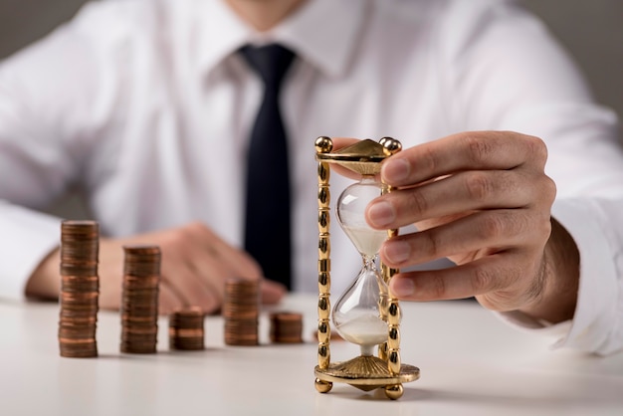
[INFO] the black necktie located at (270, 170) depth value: 1.34 m
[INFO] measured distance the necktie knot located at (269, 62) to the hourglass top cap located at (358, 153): 0.65 m
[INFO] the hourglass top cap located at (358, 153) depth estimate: 0.72 m
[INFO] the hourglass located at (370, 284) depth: 0.74 m
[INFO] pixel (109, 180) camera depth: 1.43 m
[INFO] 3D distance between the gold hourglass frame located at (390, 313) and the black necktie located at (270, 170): 0.61 m
